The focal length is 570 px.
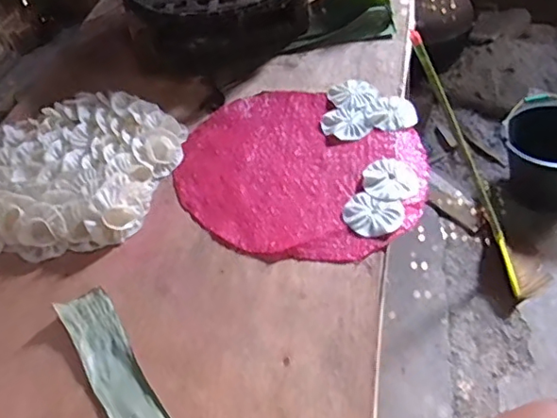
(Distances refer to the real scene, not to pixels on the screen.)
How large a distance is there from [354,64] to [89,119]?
1.471 feet

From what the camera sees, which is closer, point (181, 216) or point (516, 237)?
point (181, 216)

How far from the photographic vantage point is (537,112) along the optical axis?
181.9 centimetres

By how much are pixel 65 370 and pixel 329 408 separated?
28.9 cm

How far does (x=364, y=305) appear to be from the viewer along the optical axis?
66.0 centimetres

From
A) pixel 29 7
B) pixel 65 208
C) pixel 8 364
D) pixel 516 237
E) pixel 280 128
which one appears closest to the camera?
pixel 8 364

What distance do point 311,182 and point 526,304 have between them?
1.160m

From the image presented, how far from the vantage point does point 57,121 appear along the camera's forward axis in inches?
35.07

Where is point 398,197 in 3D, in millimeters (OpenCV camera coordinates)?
(160, -15, 753)

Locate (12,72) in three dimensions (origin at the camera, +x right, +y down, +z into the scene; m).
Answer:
(-0.567, -0.293, 1.204)

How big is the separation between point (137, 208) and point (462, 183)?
151.7 cm

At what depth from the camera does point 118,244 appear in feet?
2.472

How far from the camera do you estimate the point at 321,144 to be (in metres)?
0.841

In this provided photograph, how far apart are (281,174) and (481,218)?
1.253 metres

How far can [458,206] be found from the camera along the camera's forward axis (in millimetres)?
1954

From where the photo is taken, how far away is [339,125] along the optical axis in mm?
860

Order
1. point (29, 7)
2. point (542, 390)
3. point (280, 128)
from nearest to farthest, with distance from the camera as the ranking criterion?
point (280, 128) < point (29, 7) < point (542, 390)

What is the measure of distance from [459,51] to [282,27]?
1508mm

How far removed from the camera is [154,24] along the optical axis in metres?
0.942

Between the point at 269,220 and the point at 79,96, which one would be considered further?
the point at 79,96

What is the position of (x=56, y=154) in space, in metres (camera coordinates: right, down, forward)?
(-0.324, -0.080, 0.829)

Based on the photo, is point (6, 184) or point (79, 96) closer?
point (6, 184)

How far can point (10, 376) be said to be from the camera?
2.064ft
